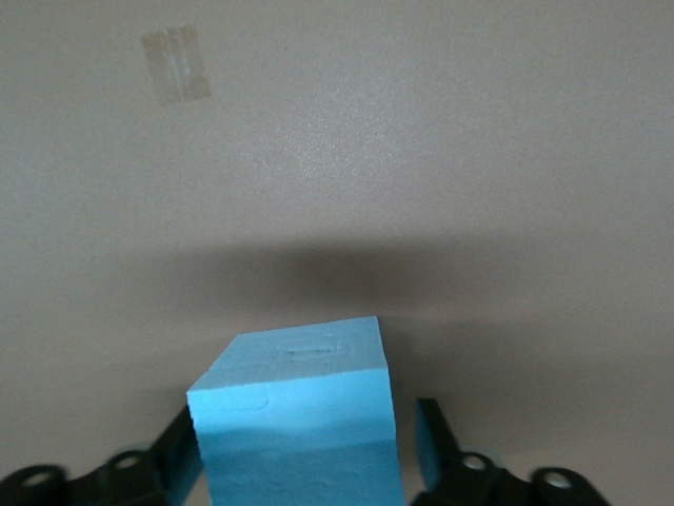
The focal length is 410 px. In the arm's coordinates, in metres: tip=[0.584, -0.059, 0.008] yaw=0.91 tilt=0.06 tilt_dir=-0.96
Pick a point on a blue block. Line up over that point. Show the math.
Blue block: at (291, 410)
Spot straight below the gripper: (314, 412)
Offset right in the picture ≈ -0.002 m
Offset up in the picture ≈ 0.027 m
Picture right, in the arm's axes = (cos(yaw), sin(yaw)) = (cos(0.91), sin(0.91)) = (0.614, 0.790)
Picture up, in the arm's axes = (-sin(yaw), cos(yaw)) = (-0.790, 0.614)
Move = offset right × picture right + offset up × picture up = -0.002 × (0.614, 0.790) + 0.027 × (-0.790, 0.614) = (-0.023, 0.015) m
Goal = tip + move = (0.584, -0.059) + (-0.023, 0.015) = (0.561, -0.044) m
Distance to move = √((-0.023)² + 0.015²) = 0.027 m
Lined up before moving (within 0.02 m)? 0.027 ≥ 0.02, so no
